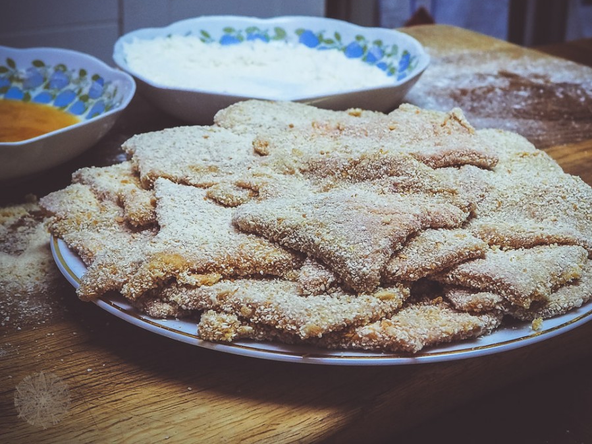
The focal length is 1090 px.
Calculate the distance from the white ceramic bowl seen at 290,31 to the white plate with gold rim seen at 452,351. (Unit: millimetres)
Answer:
The 3D distance between the white ceramic bowl seen at 290,31 and the white plate with gold rim seen at 452,351 comes to 397 millimetres.
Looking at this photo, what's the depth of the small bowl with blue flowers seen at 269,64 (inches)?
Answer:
From the viewpoint of this photo, the small bowl with blue flowers seen at 269,64 is 32.1 inches away.
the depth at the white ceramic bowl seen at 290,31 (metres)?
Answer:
Along the camera's viewing axis, the white ceramic bowl seen at 290,31 is 0.869 metres out.
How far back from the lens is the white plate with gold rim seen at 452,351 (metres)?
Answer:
The range from the camera to the white plate with gold rim seen at 452,351 is 0.543 metres.
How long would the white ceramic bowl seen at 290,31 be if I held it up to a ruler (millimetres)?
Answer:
The real-world length of the white ceramic bowl seen at 290,31 comes to approximately 237 millimetres.
